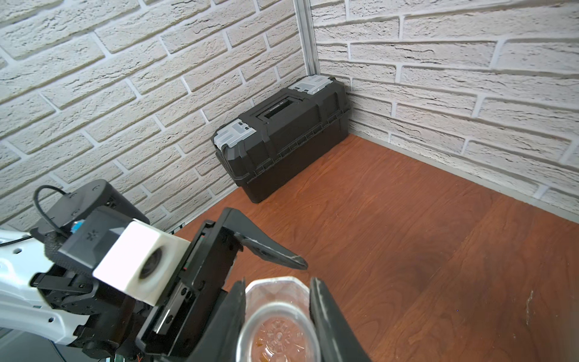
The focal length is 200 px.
1. What distance is the black toolbox seen at 282,135 from the camera at? Measure in centimetres. Number only.
54
2. farther from camera: point 363,288 or point 236,70?
point 236,70
3. Relative to the camera, is point 458,344 nearer than point 103,53? (Y/N)
Y
4. Let me know the depth of point 514,30. Measure in centimetres. Number only.
31
